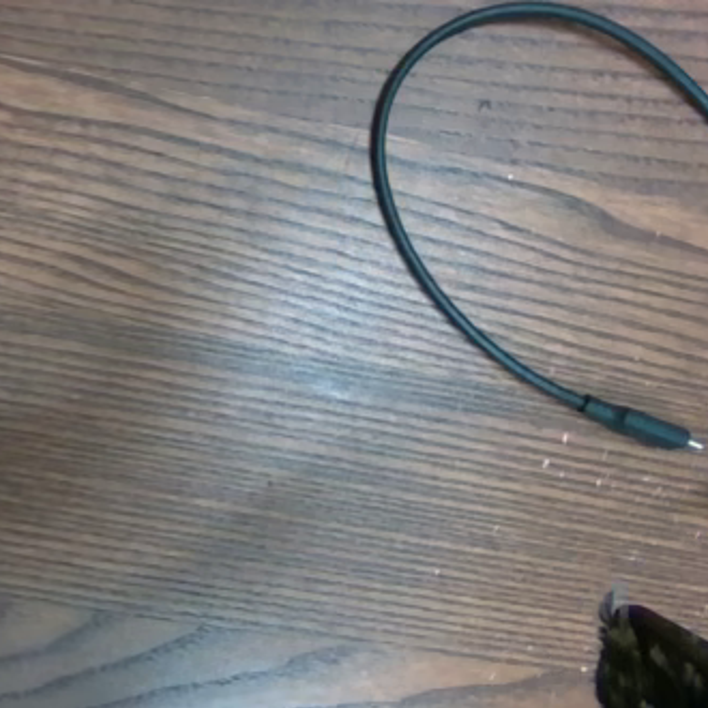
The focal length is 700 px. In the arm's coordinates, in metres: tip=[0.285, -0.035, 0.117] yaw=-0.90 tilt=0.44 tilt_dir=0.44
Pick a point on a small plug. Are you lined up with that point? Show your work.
Small plug: pixel (623, 419)
Spot straight below the gripper: (224, 483)
Error right in the image ≈ 0.129 m
Error up in the image ≈ 0.021 m
Image right, in the arm's axes = (cos(yaw), sin(yaw)) = (cos(-0.90), sin(-0.90)) = (0.622, -0.783)
Image up, in the arm's axes = (-sin(yaw), cos(yaw)) = (0.783, 0.622)
Move = error right × image right + error up × image up = 0.129 × (0.622, -0.783) + 0.021 × (0.783, 0.622) = (0.097, -0.088) m
Target = tip + move = (0.285, -0.035) + (0.097, -0.088) = (0.382, -0.123) m
Distance to move = √(0.097² + (-0.088)²) = 0.131 m
Lined up (within 0.02 m)? 0.131 ≥ 0.02, so no
